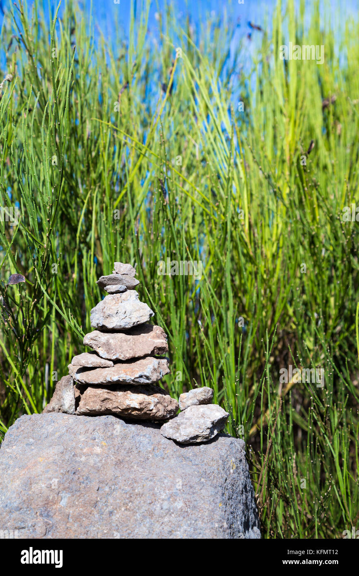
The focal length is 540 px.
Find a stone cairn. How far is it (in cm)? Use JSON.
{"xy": [132, 369], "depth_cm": 71.6}
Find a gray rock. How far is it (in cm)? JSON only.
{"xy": [128, 402], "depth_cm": 70.9}
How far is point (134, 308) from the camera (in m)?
0.746
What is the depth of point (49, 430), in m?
0.717
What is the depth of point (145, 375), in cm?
70.9
